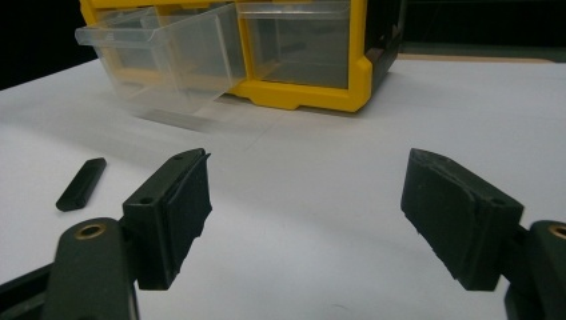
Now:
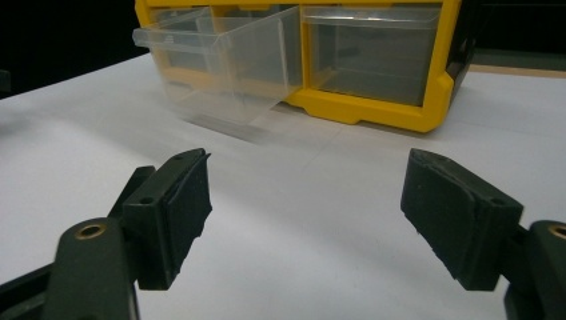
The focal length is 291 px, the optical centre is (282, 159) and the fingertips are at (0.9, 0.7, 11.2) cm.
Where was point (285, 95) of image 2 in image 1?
[229, 86]
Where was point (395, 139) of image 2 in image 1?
[330, 120]
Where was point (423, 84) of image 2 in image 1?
[347, 69]
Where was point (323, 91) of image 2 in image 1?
[266, 81]
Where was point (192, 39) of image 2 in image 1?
[132, 34]
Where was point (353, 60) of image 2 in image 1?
[295, 54]
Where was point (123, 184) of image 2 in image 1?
[73, 176]
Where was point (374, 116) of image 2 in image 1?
[310, 101]
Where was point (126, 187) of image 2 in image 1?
[76, 179]
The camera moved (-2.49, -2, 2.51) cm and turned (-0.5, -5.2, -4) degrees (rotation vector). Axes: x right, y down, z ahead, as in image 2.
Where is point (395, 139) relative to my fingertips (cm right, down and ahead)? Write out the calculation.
Same point in image 1: (330, 120)
Lens distortion: small
With the camera's turn undone = (330, 120) rotated by (0.5, 5.2, 4) degrees = (360, 121)
Parallax in x = 360 - 395 = -35 px
Pixels from centre = 360 - 282 = 78 px
Depth = (focal length × move right - pixels from centre × move ahead) / parallax = (291 × (-2.49) - 78 × 2.51) / (-35) = (-724.59 - 195.78) / (-35) = -920.37 / (-35) = 26.3 cm
Right of the camera = (x - centre x) × depth / focal length = (395 - 282) × 26.3 / 291 = 10.2 cm
Down from the camera = (y - centre y) × depth / focal length = (139 - 159) × 26.3 / 291 = -1.8 cm
Offset = (right, down, depth) - fingertips = (10.2, -1.8, 26.3) - (0.9, 0.7, 11.2) = (9.3, -2.5, 15.1) cm
Would closing now pinch that exact spot? no
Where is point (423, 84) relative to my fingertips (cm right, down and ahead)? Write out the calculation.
Same point in image 1: (347, 69)
Lens distortion: small
With the camera's turn undone = (347, 69) rotated by (0.5, 5.2, 4) degrees = (382, 70)
Parallax in x = 382 - 423 = -41 px
Pixels from centre = 382 - 282 = 100 px
Depth = (focal length × move right - pixels from centre × move ahead) / parallax = (291 × (-2.49) - 100 × 2.51) / (-41) = (-724.59 - 251) / (-41) = -975.59 / (-41) = 23.8 cm
Right of the camera = (x - centre x) × depth / focal length = (423 - 282) × 23.8 / 291 = 11.5 cm
Down from the camera = (y - centre y) × depth / focal length = (84 - 159) × 23.8 / 291 = -6.1 cm
Offset = (right, down, depth) - fingertips = (11.5, -6.1, 23.8) - (0.9, 0.7, 11.2) = (10.6, -6.8, 12.6) cm
Would closing now pinch that exact spot? no
